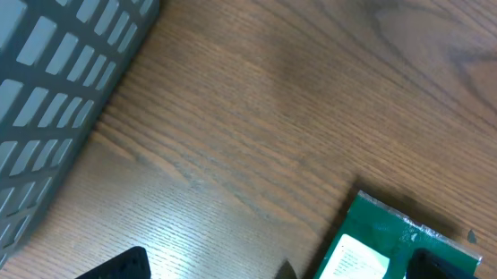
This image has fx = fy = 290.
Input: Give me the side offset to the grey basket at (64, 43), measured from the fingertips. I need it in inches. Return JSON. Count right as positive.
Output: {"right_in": -4.8}
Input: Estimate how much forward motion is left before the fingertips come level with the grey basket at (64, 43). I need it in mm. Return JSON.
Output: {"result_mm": 109}
